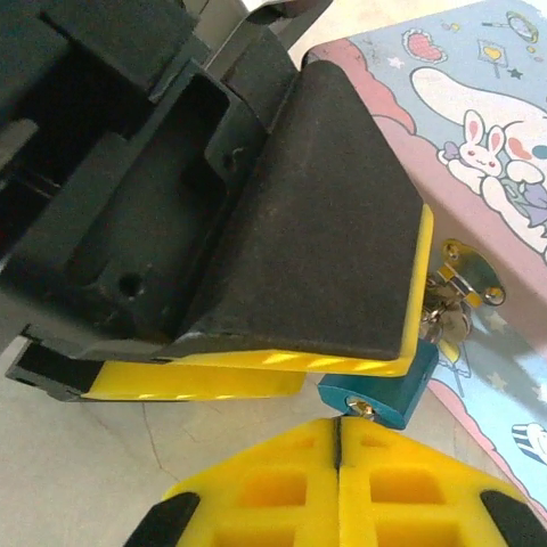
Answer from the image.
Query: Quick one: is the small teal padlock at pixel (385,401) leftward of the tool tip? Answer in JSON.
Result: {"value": false}
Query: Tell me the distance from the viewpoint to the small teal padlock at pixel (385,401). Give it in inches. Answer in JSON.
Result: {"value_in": 4.4}
